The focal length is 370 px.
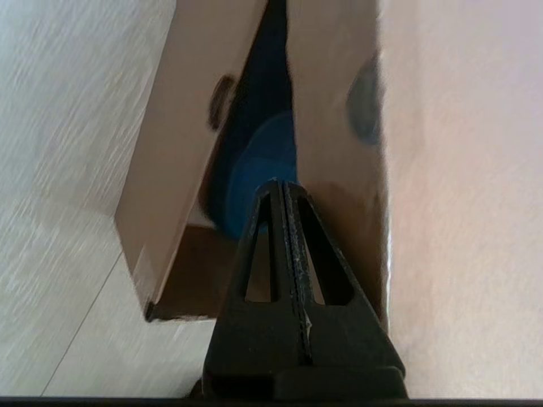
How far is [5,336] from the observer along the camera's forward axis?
0.333 m

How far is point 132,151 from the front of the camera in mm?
308

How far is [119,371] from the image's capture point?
43.7 centimetres

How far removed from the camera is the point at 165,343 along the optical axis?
455mm

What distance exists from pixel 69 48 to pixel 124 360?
13.90 inches

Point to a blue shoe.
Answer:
(261,169)

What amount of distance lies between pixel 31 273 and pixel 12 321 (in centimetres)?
5.8

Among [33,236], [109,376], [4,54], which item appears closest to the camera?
[4,54]

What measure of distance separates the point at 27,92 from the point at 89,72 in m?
0.044

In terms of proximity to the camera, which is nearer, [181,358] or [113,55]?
[113,55]

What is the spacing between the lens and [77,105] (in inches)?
10.54

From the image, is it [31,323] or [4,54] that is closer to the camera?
[4,54]

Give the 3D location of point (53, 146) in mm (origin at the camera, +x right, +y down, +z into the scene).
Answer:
(-168, -44, 273)

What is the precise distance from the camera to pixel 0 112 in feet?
0.803

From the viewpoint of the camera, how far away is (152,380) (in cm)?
47.8

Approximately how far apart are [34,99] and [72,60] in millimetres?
38

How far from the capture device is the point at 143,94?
0.288 metres

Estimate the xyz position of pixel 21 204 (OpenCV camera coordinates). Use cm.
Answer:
(-20.1, 0.1, 28.2)
